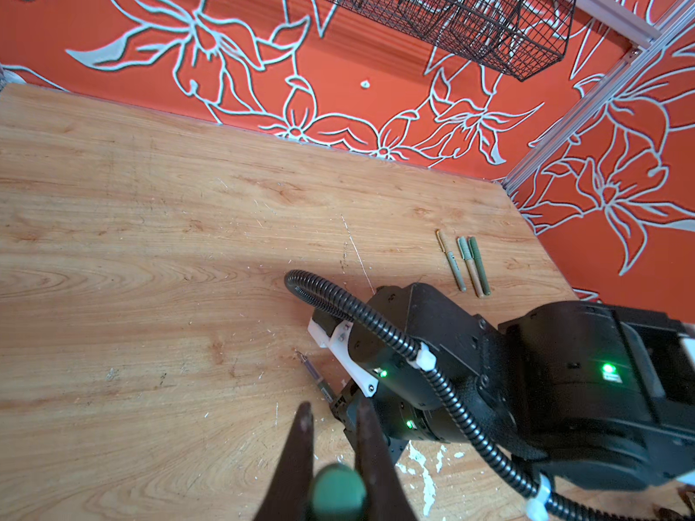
Which is farther out, the spot at (474, 119) or the rounded green pen cap at (337, 489)? Tell me briefly.
The farther one is the spot at (474, 119).
The spot at (212, 186) is less than 0.26 metres from camera, true? Return a boolean.
False
How far is it from the rounded green pen cap at (337, 489) over to the spot at (7, 109)? Tell me briefly.
Approximately 0.653 metres.
quick q: the spot at (466, 35) under 1 metre from the cam? Return a boolean.
True
What depth does the camera see the spot at (125, 25) at? Tell me briefly.
About 0.420 metres.
